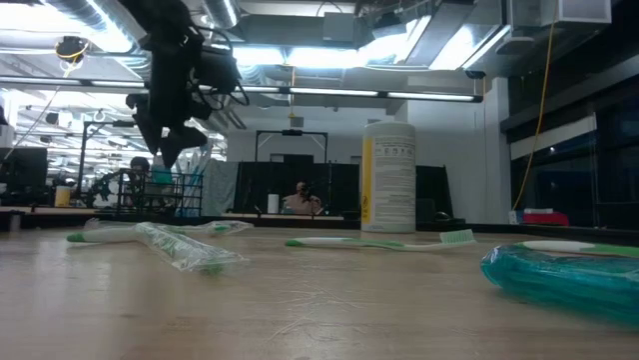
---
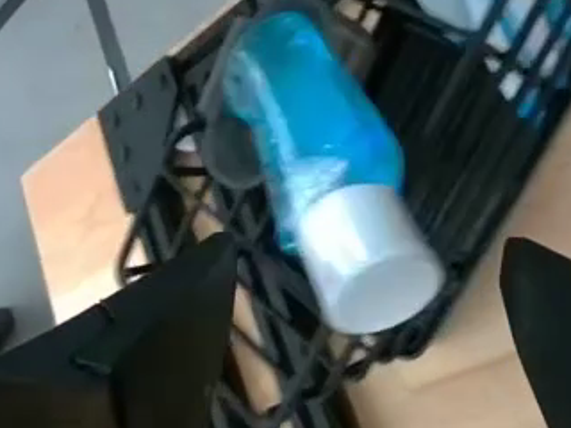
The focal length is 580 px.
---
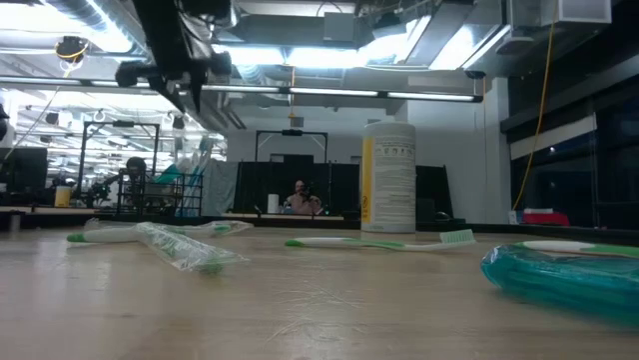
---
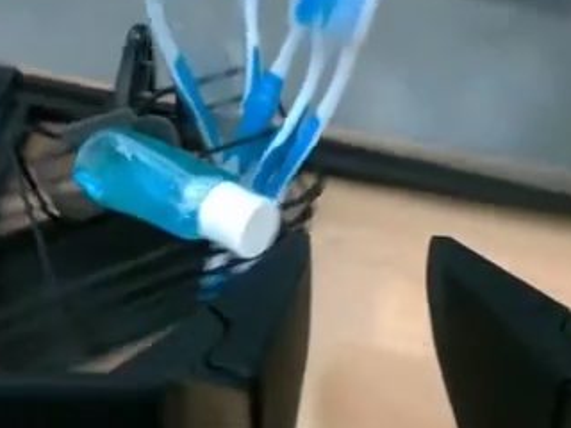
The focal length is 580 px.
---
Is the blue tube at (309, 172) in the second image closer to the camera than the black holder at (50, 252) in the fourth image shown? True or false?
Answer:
true
